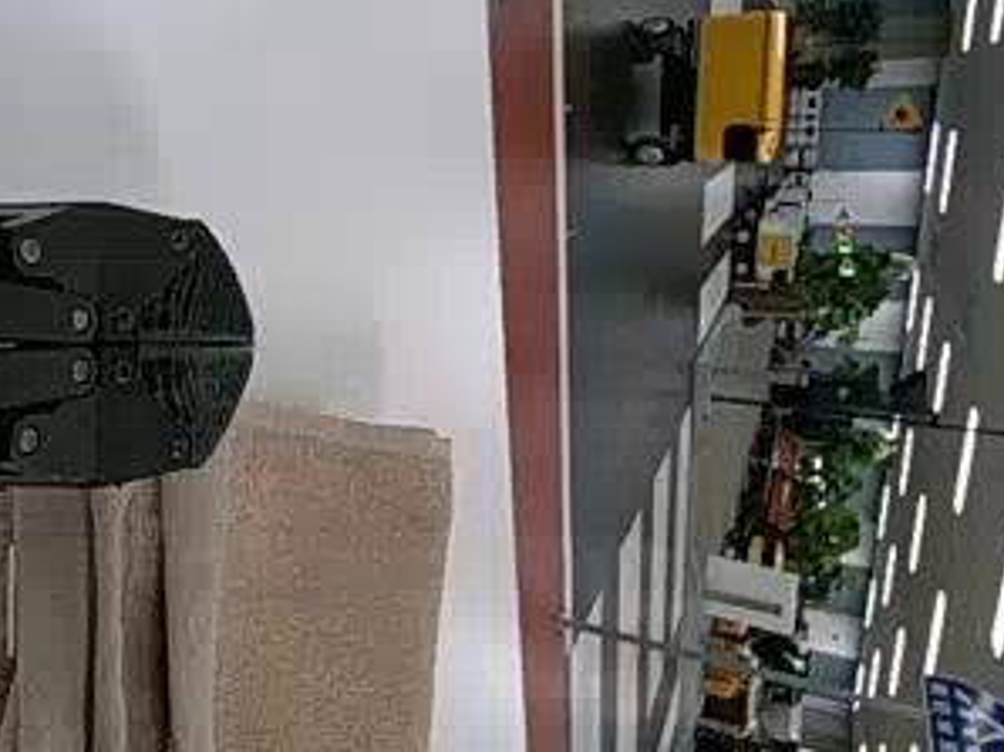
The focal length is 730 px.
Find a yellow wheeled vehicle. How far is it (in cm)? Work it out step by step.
Pixel: (719, 52)
Edge pixels: (707, 18), (707, 160)
Size in the image = 160 - 18 = 142 px
True size ≈ 70.4 cm
Depth = focal length × true size / size in the image = 730 × 70.4 / 142 = 361.9 cm
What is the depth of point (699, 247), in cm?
661.5
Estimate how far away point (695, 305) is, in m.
6.633
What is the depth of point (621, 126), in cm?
390.8
